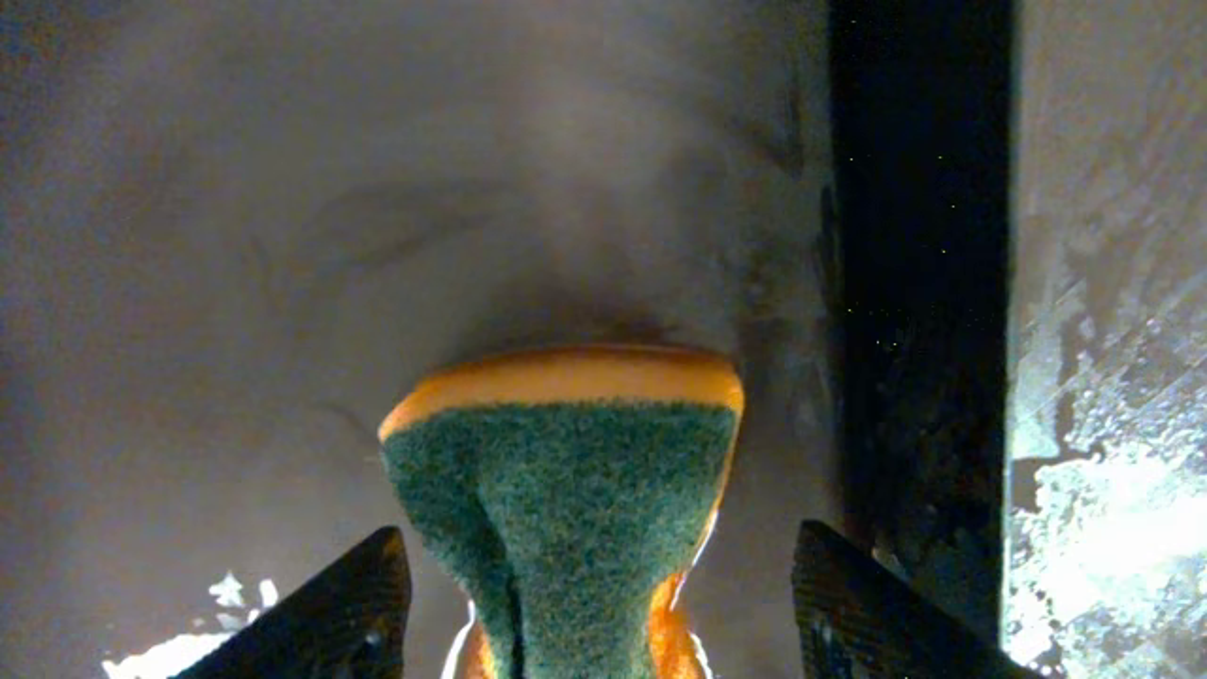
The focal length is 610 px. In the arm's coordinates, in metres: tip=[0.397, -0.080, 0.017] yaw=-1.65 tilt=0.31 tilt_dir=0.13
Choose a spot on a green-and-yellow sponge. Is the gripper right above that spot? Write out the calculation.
Green-and-yellow sponge: pixel (564, 493)
Where the gripper would land: (601, 548)
Error right in the picture ≈ -0.007 m
Error up in the picture ≈ 0.008 m
Picture right, in the arm's axes = (cos(yaw), sin(yaw)) = (cos(-1.65), sin(-1.65)) = (-0.079, -0.997)
Picture up, in the arm's axes = (-sin(yaw), cos(yaw)) = (0.997, -0.079)
Move = error right × picture right + error up × picture up = -0.007 × (-0.079, -0.997) + 0.008 × (0.997, -0.079) = (0.009, 0.006) m
Target = tip + move = (0.397, -0.080) + (0.009, 0.006) = (0.406, -0.074) m
Length of the move = √(0.009² + 0.006²) = 0.011 m
Lined up (within 0.02 m)? 0.011 < 0.02, so yes
